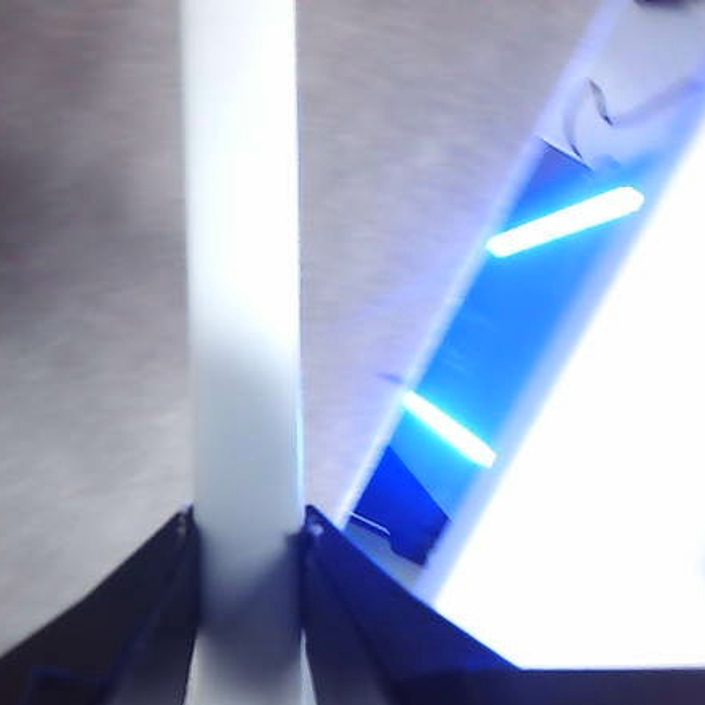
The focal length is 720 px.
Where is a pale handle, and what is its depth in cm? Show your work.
Position in the image: (238, 320)
Endpoints: (192, 384), (299, 382)
Span in the image = √((299 − 192)² + (384 − 382)²) = 107 px
Physical span ≈ 1.7 cm
Distance from the camera = focal length × physical span / span in the image = 720 × 1.7 / 107 = 11.4 cm
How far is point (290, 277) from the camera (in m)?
0.114
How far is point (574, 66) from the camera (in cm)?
25.6
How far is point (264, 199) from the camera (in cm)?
11.3
